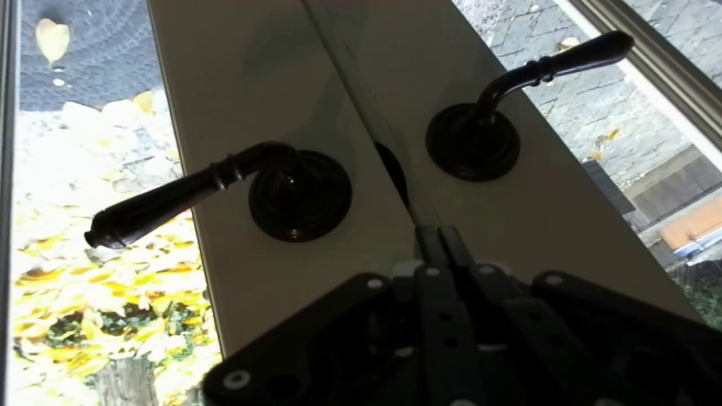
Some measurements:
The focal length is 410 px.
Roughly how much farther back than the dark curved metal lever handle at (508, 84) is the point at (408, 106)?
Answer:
6.7 cm
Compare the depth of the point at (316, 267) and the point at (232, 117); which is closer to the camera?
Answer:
The point at (316, 267)
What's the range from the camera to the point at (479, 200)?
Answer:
28.5 cm
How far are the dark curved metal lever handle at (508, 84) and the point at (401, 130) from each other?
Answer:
8.6 cm
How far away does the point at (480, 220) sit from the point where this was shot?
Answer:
27.8 cm
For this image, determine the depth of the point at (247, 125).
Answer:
31.9 cm
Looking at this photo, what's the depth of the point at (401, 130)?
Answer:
31.6 cm
